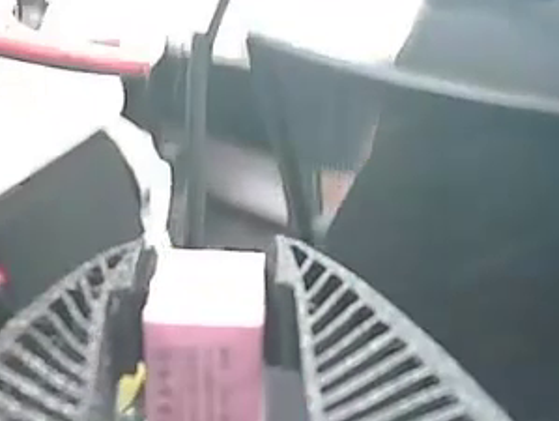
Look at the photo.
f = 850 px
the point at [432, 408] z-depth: 9.8 cm
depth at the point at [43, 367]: 10.2 cm
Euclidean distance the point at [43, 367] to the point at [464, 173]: 68.2 cm
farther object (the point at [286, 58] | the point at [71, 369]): The point at [286, 58]
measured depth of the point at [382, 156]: 81.3 cm
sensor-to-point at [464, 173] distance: 75.5 cm
